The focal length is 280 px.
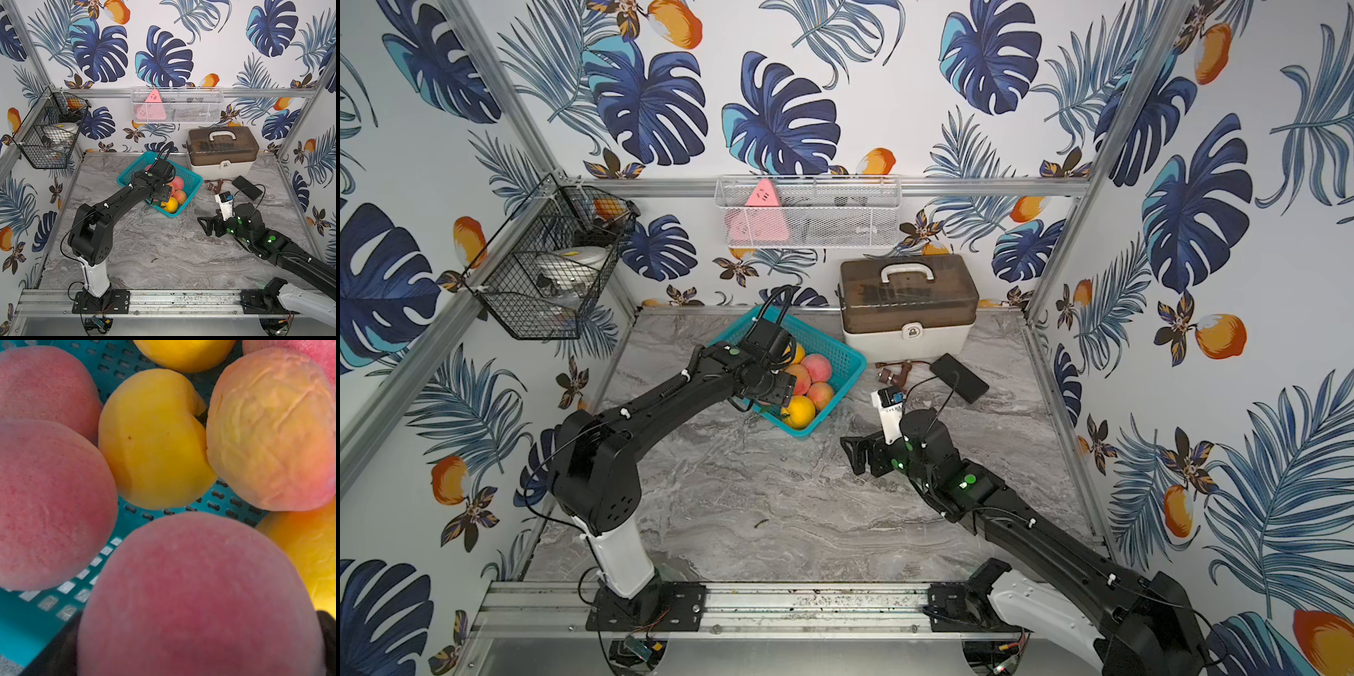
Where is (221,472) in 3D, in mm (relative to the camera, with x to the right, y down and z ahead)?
(26, -17, 130)

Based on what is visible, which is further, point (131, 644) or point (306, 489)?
point (306, 489)

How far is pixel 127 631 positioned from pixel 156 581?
1.2 centimetres

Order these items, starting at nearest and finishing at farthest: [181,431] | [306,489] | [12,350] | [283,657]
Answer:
[283,657], [306,489], [181,431], [12,350]

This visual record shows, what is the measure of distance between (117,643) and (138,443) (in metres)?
0.094

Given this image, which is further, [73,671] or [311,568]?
[311,568]

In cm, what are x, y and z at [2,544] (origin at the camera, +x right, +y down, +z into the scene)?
(-6.0, 1.2, 11.5)

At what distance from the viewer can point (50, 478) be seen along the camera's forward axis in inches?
4.59

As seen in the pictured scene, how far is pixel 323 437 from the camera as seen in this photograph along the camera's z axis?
0.329 feet

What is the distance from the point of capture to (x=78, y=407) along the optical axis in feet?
0.546

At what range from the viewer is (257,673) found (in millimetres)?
67

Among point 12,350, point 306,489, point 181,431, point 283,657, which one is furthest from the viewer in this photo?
point 12,350

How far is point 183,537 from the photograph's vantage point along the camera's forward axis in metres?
0.080

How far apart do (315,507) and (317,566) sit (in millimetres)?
25

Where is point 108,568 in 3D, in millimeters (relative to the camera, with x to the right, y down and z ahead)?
(-16, 15, 85)

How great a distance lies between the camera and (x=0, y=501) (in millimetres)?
110

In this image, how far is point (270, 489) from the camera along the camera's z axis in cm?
11.5

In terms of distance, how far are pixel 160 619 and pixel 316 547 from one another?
0.287ft

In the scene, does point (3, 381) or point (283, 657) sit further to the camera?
point (3, 381)

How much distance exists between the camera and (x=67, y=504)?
0.120 metres

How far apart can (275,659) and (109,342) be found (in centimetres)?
23.0

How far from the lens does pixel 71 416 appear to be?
6.51 inches

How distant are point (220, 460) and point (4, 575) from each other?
0.324 ft
